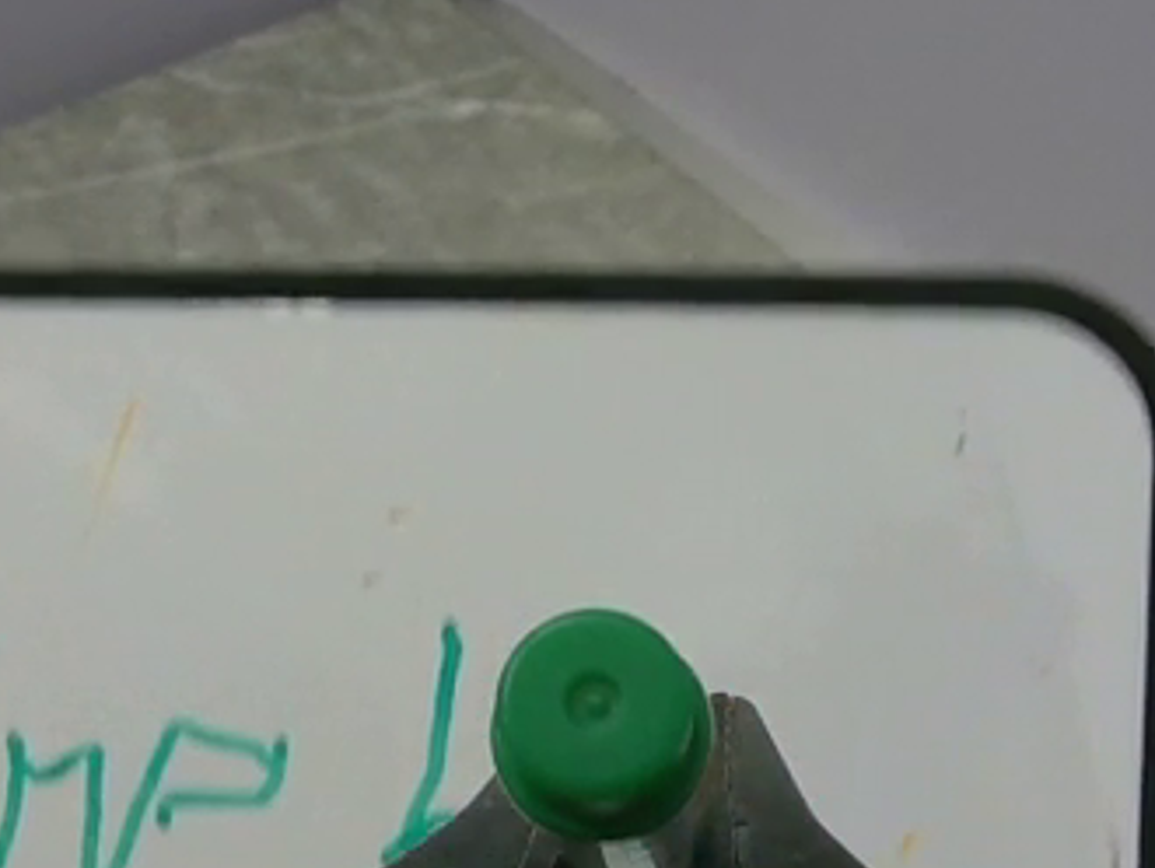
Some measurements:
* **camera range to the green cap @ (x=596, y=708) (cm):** 9.5
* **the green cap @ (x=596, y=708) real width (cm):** 1.5
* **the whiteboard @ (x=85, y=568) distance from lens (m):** 0.216
